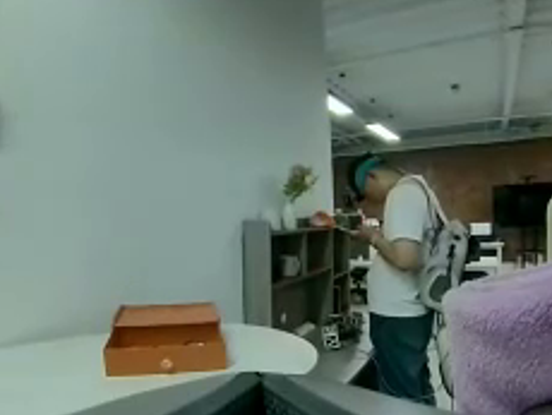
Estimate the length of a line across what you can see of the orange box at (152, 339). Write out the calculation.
Physical span ≈ 25.7 cm
Opposite edges: (108, 341), (221, 337)
Span in pixels = √((221 - 108)² + (341 - 337)²) = 113 px
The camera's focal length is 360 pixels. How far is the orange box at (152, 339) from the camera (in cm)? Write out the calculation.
Distance = focal length × physical span / span in pixels = 360 × 25.7 / 113 = 81.9 cm
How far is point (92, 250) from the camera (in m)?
0.956
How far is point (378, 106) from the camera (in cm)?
456.9
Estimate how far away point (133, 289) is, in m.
1.060
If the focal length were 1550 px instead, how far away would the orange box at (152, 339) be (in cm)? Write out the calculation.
Distance = focal length × physical span / span in pixels = 1550 × 25.7 / 113 = 352.5 cm
